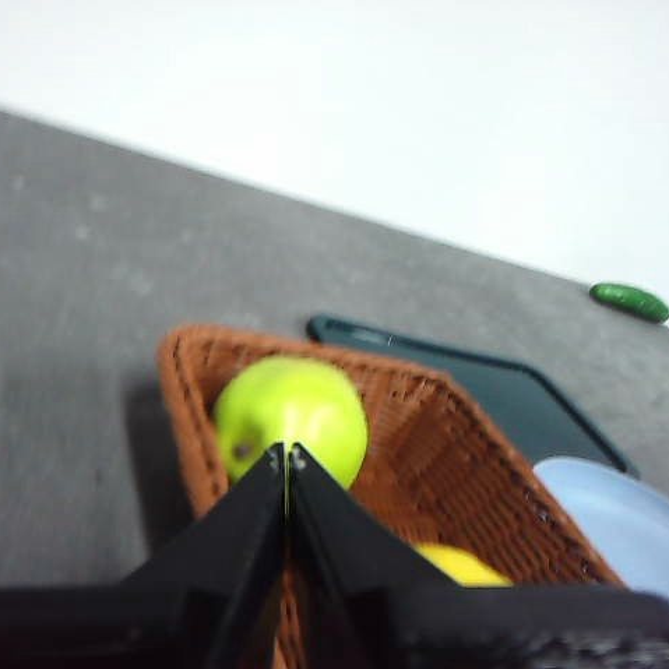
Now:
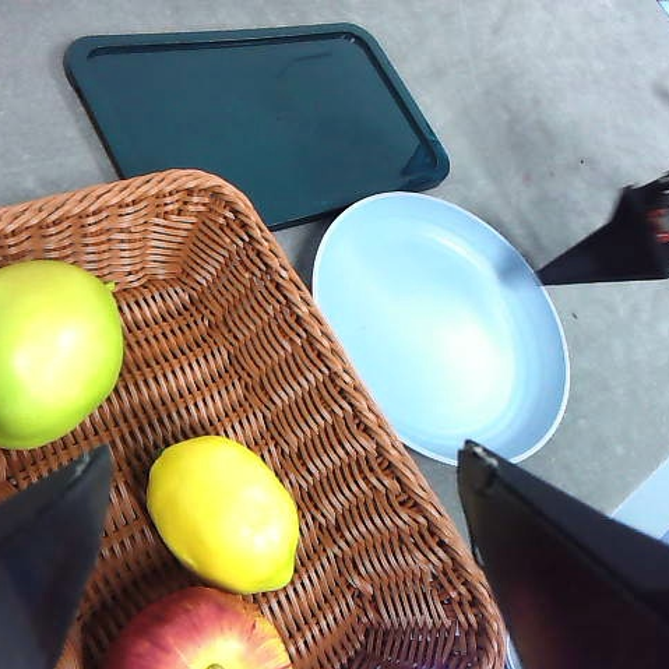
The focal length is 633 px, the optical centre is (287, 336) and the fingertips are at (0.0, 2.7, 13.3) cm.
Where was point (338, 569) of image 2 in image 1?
out of view
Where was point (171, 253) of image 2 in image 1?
[388, 437]
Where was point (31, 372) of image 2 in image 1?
[297, 419]
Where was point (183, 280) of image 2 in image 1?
[395, 466]
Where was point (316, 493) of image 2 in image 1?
out of view
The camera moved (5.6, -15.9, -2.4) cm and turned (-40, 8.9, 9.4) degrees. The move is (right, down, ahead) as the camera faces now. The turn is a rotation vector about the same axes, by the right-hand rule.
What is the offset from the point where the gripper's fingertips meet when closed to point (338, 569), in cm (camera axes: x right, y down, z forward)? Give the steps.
Same point in image 1: out of view, so can't triangulate
Depth ≈ 33.5 cm
Right of the camera = (x - centre x) × depth / focal length = (338 - 287) × 33.5 / 633 = 2.7 cm
Down from the camera = (y - centre y) × depth / focal length = (569 - 336) × 33.5 / 633 = 12.3 cm
Offset = (right, down, depth) - fingertips = (2.7, 12.3, 33.5) - (0.0, 2.7, 13.3) = (2.7, 9.6, 20.2) cm
Would closing now pinch that exact spot? no
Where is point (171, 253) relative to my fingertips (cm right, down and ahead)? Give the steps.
Same point in image 1: (388, 437)
Lens distortion: small
Without the rotation = (388, 437) rotated by (40, -8.9, -9.4) degrees = (269, -53)
Shift in y = -53 - 253 = -306 px
Pixels from centre = -53 - 336 = -389 px
Depth = (focal length × move down - pixels from centre × move ahead) / shift = (633 × (-15.9) - (-389) × (-2.4)) / (-306) = (-10064.7 - 933.6) / (-306) = -10998.3 / (-306) = 35.9 cm
Right of the camera = (x - centre x) × depth / focal length = (171 - 287) × 35.9 / 633 = -6.6 cm
Down from the camera = (y - centre y) × depth / focal length = (253 - 336) × 35.9 / 633 = -4.7 cm
Offset = (right, down, depth) - fingertips = (-6.6, -4.7, 35.9) - (0.0, 2.7, 13.3) = (-6.6, -7.4, 22.6) cm
Would closing now pinch that exact spot? no
